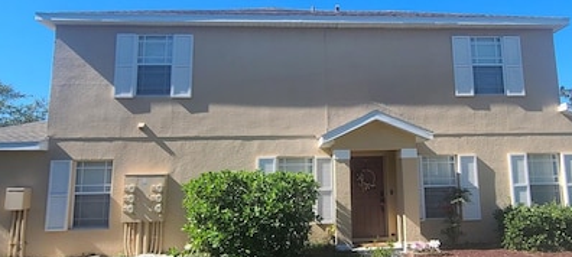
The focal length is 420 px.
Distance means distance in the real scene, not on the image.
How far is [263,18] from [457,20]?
4941mm

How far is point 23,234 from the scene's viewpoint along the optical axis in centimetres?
986

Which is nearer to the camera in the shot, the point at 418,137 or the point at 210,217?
the point at 210,217

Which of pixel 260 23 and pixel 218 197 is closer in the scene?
pixel 218 197

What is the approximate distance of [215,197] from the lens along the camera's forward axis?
7395 millimetres

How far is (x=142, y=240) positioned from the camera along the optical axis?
9845 millimetres

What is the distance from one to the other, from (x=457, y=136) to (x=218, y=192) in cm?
622

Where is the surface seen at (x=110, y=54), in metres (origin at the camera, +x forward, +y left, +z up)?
(10.65, 4.22, 1.81)

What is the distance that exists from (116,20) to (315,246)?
712 cm

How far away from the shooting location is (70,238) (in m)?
9.93

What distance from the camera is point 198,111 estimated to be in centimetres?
1045

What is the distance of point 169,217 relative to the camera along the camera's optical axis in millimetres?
10004

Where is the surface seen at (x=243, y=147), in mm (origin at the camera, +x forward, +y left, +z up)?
(10342, 1003, -469)

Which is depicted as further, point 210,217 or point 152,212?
point 152,212

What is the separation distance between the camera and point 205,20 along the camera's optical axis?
34.7 ft

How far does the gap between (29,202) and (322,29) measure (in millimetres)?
7858

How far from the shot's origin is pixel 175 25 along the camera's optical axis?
1069 centimetres

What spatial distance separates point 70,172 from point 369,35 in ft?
25.8

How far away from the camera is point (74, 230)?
392 inches

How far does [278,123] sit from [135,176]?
11.5ft

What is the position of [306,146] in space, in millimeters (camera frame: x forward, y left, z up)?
(10332, -536, -439)
